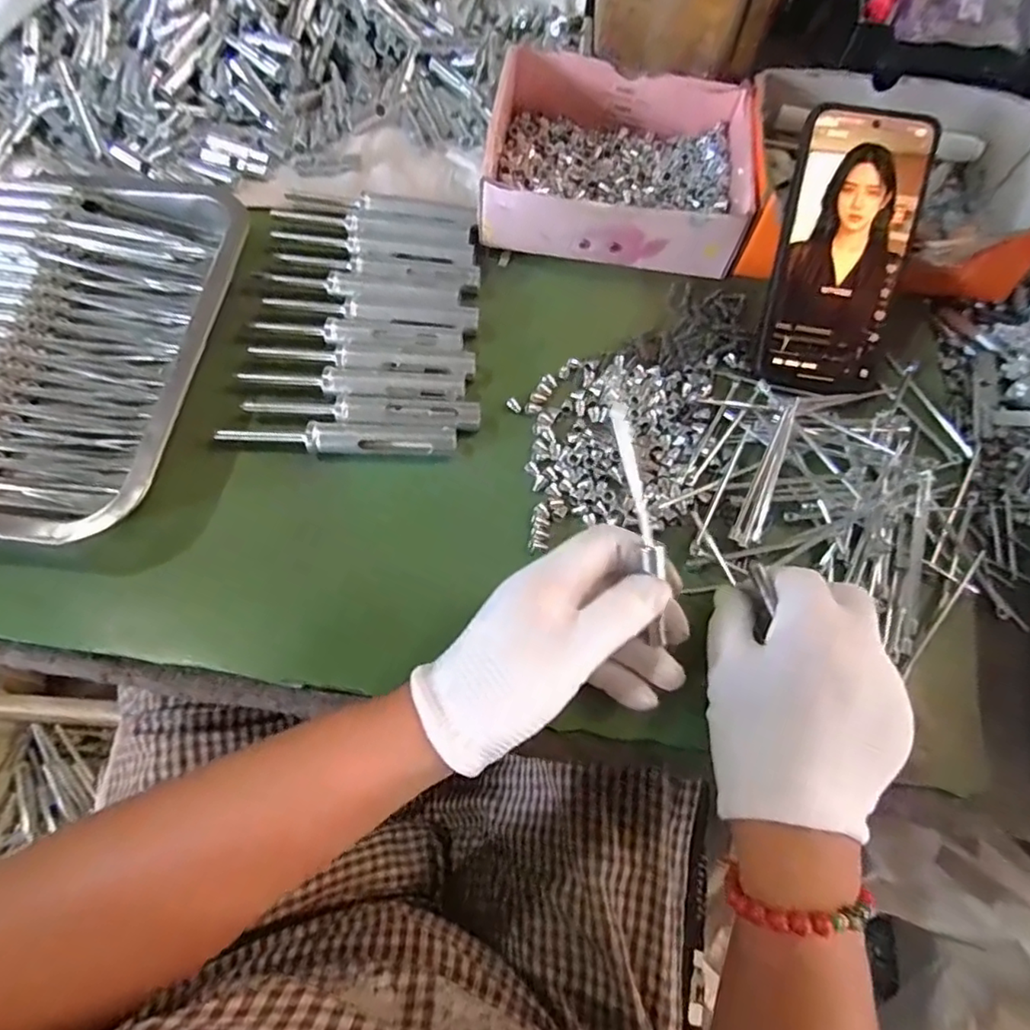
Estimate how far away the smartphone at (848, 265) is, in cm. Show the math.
Edge pixels: (877, 109), (809, 392)
True span across the view ≈ 17.9 cm
Apparent span = √((877 - 809)² + (392 - 109)²) = 291 px
Focal length ≈ 600 px
Depth = focal length × true span / apparent span = 600 × 17.9 / 291 = 36.9 cm
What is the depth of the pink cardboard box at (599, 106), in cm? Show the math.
Edge pixels: (485, 143), (756, 183)
True span across the view ≈ 19.3 cm
Apparent span = √((756 - 485)² + (183 - 143)²) = 274 px
Depth = focal length × true span / apparent span = 600 × 19.3 / 274 = 42.3 cm
